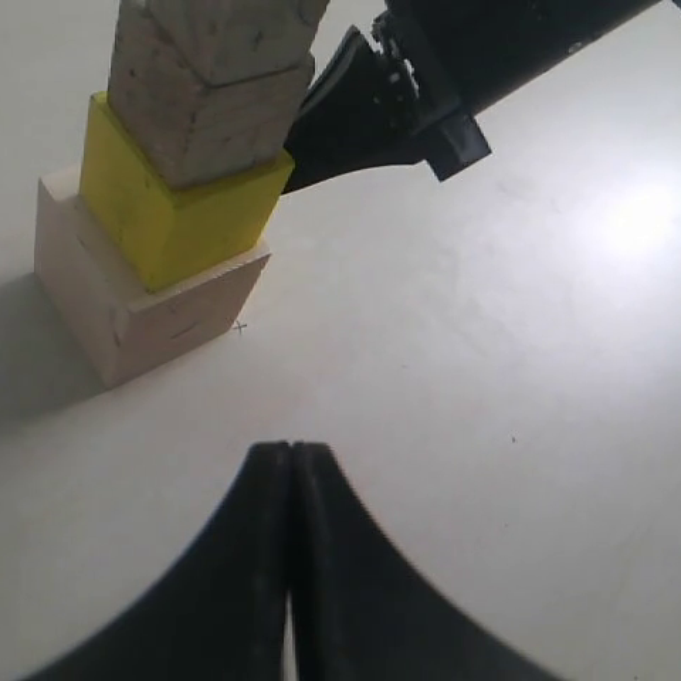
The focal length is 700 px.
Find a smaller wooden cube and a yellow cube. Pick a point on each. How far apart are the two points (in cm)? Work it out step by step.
Smaller wooden cube: pixel (129, 329), depth ≈ 30.5 cm
Yellow cube: pixel (173, 234), depth ≈ 26.9 cm
Gap across the image ≈ 4.5 cm
Depth gap = 30.5 - 26.9 = 3.6 cm
Straight-line distance = sqrt(gap across the image^2 + depth gap^2) = sqrt(4.5^2 + 3.6^2) = 5.8 cm
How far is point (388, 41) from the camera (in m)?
0.266
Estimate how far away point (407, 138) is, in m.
0.282
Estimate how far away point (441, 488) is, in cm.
39.1
